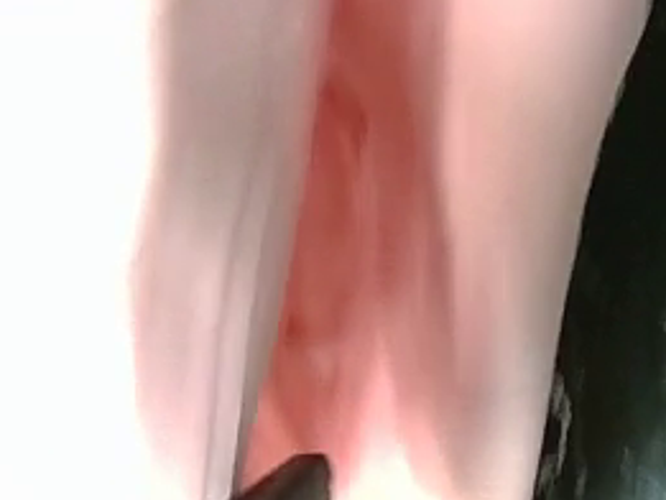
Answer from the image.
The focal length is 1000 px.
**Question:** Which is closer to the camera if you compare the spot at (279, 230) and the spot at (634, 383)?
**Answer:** The spot at (279, 230)

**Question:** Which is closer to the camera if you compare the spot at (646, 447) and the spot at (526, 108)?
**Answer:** The spot at (526, 108)

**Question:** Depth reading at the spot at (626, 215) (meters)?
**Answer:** 0.159 meters

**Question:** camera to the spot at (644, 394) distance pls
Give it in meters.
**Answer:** 0.169 meters

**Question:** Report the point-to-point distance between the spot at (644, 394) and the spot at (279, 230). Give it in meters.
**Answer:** 0.078 meters

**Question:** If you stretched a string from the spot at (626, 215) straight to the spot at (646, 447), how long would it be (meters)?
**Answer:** 0.044 meters

